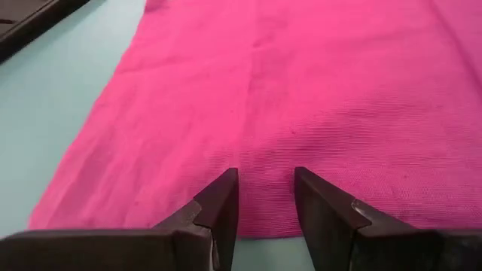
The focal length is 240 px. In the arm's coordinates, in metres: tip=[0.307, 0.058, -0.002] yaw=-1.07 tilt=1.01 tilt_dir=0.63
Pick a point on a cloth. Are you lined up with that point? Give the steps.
Cloth: at (263, 86)
Going straight down, the gripper lands at: (268, 190)
Error right in the picture ≈ 0.002 m
Error up in the picture ≈ 0.066 m
Picture right, in the arm's axes = (cos(yaw), sin(yaw)) = (cos(-1.07), sin(-1.07)) = (0.480, -0.877)
Picture up, in the arm's axes = (-sin(yaw), cos(yaw)) = (0.877, 0.480)
Move = error right × picture right + error up × picture up = 0.002 × (0.480, -0.877) + 0.066 × (0.877, 0.480) = (0.059, 0.030) m
Goal = tip + move = (0.307, 0.058) + (0.059, 0.030) = (0.366, 0.088) m
Distance to move = √(0.059² + 0.030²) = 0.066 m
Lined up (within 0.02 m)? 0.066 ≥ 0.02, so no
